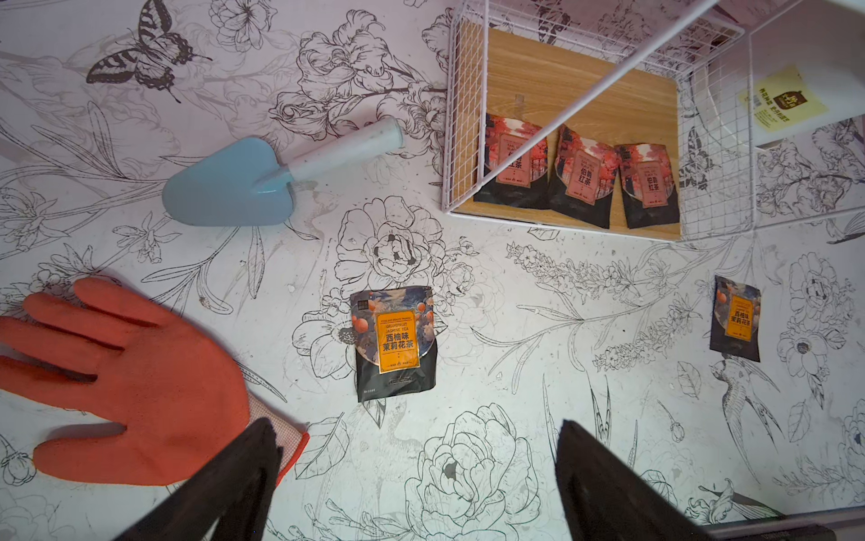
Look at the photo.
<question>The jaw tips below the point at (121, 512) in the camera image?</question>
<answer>no</answer>
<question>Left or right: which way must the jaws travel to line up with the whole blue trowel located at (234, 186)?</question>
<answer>left</answer>
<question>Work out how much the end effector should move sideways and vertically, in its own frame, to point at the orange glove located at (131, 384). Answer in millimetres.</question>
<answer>211 millimetres to the left; 86 millimetres down</answer>
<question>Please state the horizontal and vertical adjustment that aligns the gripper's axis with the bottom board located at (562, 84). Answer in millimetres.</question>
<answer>161 millimetres to the right; 105 millimetres up</answer>
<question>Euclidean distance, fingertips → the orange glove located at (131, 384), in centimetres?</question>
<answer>24.9 centimetres</answer>
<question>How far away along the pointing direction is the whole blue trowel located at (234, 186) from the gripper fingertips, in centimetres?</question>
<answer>19.5 centimetres</answer>
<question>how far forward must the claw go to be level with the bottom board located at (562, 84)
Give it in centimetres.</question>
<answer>32.5 centimetres</answer>
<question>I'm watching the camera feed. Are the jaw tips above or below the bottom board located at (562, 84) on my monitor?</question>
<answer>below</answer>
